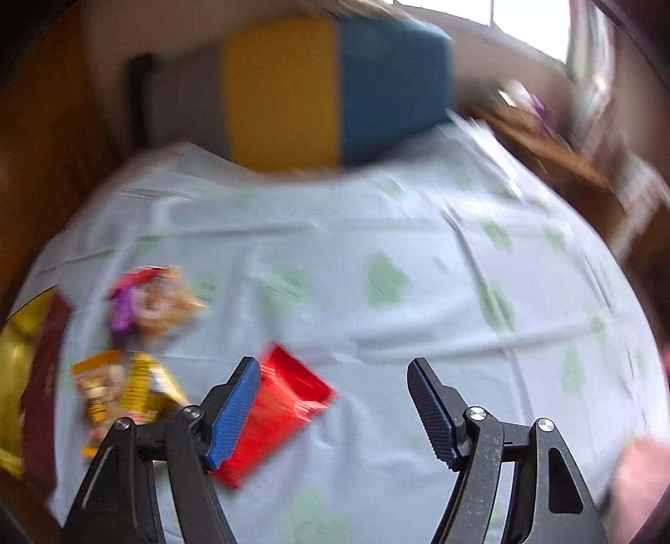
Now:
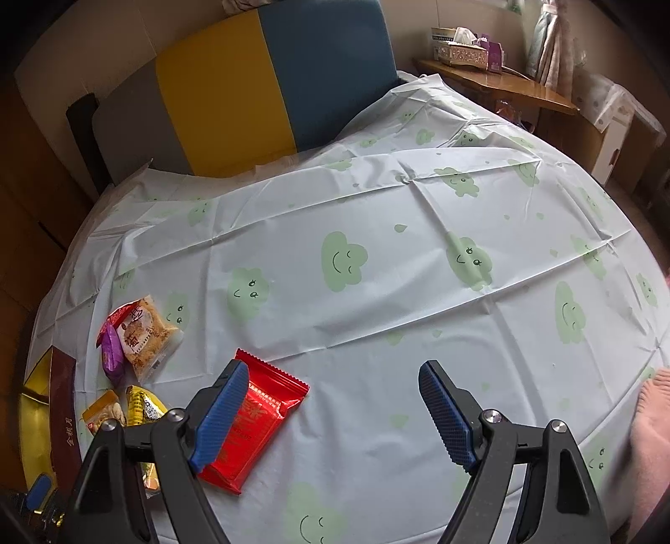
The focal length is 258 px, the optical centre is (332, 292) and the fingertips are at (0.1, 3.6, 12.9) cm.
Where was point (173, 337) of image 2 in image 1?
[198, 313]
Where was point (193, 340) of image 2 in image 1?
[217, 322]
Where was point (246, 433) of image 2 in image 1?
[265, 429]
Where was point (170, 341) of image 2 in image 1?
[193, 316]
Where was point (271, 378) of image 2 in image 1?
[298, 377]
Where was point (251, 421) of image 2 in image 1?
[273, 418]
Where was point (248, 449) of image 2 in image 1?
[263, 445]
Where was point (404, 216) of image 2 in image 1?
[445, 253]
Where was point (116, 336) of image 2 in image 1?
[129, 296]
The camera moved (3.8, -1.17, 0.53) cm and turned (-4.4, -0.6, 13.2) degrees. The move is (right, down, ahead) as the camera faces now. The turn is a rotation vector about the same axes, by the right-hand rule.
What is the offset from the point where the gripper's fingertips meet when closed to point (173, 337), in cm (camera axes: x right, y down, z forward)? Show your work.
Match in image 1: (198, 313)
Lens distortion: too large to triangulate
Estimated depth ≈ 22.1 cm
Right of the camera ≈ -16.0 cm
Down from the camera ≈ 4.5 cm
From the fingertips = (right, down, depth) - fingertips = (-16.0, 4.5, 22.1) - (0.1, 3.6, 12.9) = (-16.1, 0.9, 9.2) cm
Between the fingers? no
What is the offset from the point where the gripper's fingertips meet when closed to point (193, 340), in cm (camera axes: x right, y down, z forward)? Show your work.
Match in image 1: (217, 322)
Lens distortion: too large to triangulate
Estimated depth ≈ 22.4 cm
Right of the camera ≈ -13.7 cm
Down from the camera ≈ 4.7 cm
From the fingertips = (right, down, depth) - fingertips = (-13.7, 4.7, 22.4) - (0.1, 3.6, 12.9) = (-13.8, 1.1, 9.5) cm
Between the fingers? no
